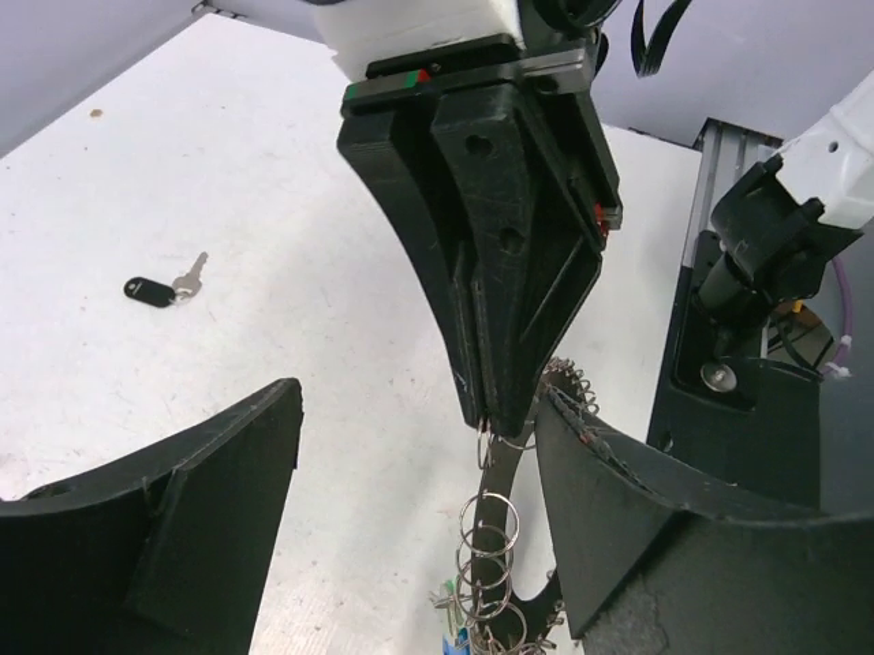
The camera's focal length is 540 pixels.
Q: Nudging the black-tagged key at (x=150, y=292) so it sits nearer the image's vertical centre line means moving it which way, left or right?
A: right
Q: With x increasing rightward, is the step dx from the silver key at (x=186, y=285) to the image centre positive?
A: yes
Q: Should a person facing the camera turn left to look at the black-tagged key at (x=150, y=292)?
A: no
